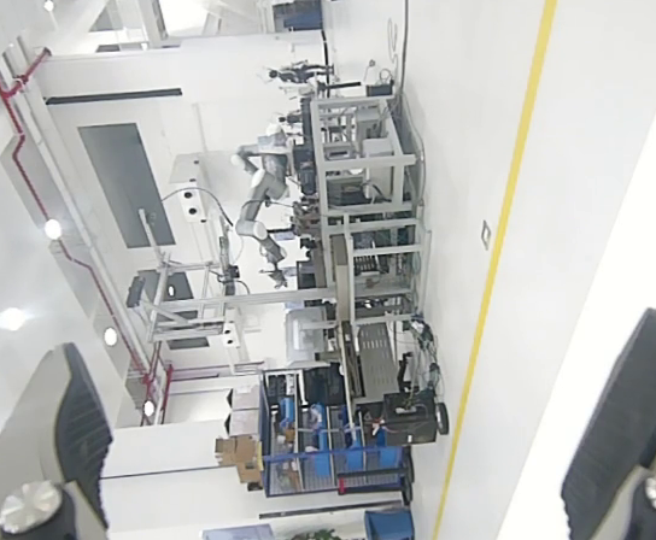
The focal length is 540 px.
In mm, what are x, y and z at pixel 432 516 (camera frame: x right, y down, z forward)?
(948, 2237, 4631)

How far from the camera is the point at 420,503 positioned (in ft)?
16.78

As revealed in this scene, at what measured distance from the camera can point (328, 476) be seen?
221.46 inches

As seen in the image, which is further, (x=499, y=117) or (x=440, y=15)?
(x=440, y=15)

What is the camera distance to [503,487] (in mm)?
2794

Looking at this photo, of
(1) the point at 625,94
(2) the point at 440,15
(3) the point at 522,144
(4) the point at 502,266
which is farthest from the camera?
(2) the point at 440,15

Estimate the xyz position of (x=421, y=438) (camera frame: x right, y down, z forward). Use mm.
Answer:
(775, 1397, 4283)

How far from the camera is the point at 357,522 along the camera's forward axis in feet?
18.95

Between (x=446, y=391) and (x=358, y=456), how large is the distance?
1.94 metres

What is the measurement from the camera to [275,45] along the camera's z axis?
19.307 ft

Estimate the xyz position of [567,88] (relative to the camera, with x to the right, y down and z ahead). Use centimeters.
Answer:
(83.6, -61.9, 188.5)

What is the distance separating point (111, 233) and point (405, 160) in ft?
14.21

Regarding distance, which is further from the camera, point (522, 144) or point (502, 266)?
point (502, 266)

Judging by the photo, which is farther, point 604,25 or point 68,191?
point 68,191

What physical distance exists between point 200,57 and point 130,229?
2.21 metres

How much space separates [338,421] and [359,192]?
2326 millimetres

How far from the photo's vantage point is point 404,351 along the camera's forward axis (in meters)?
4.79

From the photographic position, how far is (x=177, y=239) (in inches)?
263.01

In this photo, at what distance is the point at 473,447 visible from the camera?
3338mm

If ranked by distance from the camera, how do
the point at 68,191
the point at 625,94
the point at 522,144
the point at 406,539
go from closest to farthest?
the point at 625,94
the point at 522,144
the point at 406,539
the point at 68,191

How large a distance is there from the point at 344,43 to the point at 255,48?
957 millimetres

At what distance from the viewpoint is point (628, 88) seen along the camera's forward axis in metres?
1.54

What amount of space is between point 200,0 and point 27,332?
3.87 metres
